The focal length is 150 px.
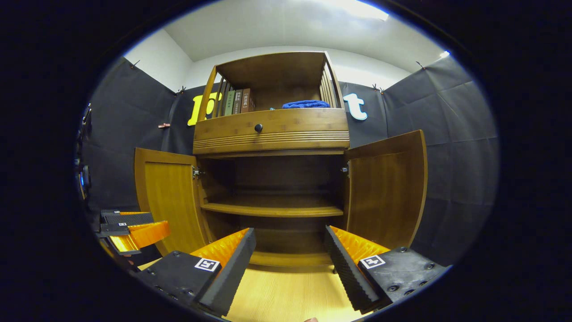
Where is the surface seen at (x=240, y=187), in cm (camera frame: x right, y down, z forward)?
(-27.5, 15.3, 79.5)

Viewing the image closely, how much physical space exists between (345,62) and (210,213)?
1839 mm

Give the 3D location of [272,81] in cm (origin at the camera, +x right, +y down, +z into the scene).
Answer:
(-9.0, -58.3, 74.8)

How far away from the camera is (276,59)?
526 mm

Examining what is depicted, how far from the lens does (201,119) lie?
0.472 m

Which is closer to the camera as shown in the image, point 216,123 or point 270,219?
point 216,123

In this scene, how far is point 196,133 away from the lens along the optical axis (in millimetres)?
440

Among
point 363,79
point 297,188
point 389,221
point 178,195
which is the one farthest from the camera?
point 363,79

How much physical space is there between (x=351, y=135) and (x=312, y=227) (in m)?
0.805

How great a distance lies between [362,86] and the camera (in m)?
1.047

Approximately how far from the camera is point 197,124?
1.454ft

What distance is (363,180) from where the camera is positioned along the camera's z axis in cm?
32.5

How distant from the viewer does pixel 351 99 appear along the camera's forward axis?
101.5cm

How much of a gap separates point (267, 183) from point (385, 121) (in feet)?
3.821

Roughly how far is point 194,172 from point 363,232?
0.579 m

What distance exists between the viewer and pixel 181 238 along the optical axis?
313 mm

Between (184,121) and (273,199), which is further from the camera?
(184,121)
